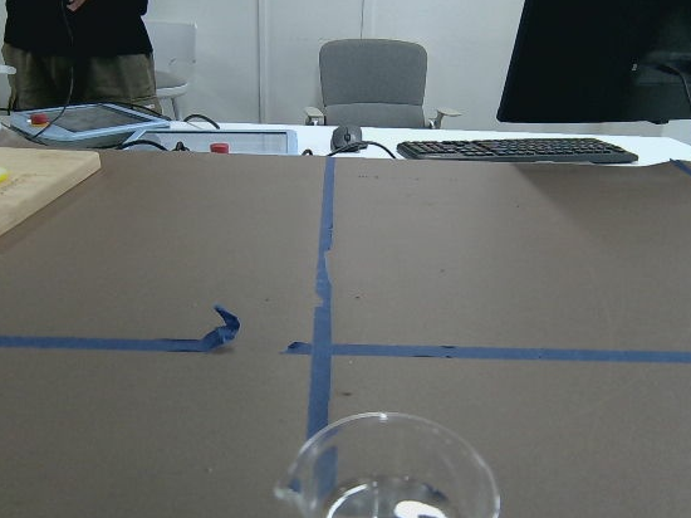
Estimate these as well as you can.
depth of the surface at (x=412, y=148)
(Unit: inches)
It's about 42.7 in away.
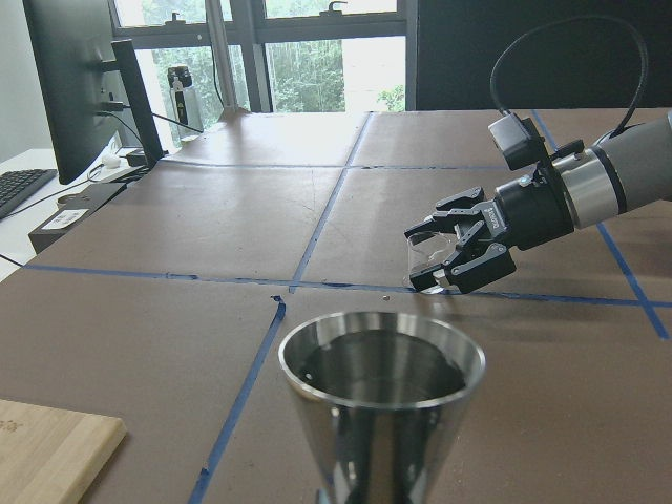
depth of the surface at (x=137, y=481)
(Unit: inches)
It's about 15.1 in away.
